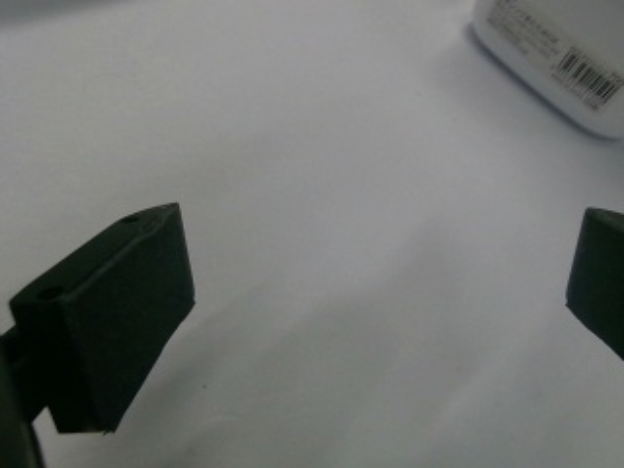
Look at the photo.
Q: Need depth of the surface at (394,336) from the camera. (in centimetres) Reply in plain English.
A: 12.7 cm from the camera.
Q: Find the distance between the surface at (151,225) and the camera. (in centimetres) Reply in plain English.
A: I'd estimate 8.5 cm.
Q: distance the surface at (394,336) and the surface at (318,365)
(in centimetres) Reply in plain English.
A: My estimate is 2.5 cm.
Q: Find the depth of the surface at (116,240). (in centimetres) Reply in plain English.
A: 7.8 cm from the camera.
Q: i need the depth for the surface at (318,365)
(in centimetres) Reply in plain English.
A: Roughly 12.0 cm from the viewpoint.
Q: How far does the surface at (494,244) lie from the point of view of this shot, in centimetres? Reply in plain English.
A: Estimated at 14.8 cm.
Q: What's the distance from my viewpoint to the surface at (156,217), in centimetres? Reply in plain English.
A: Maybe 8.8 cm.
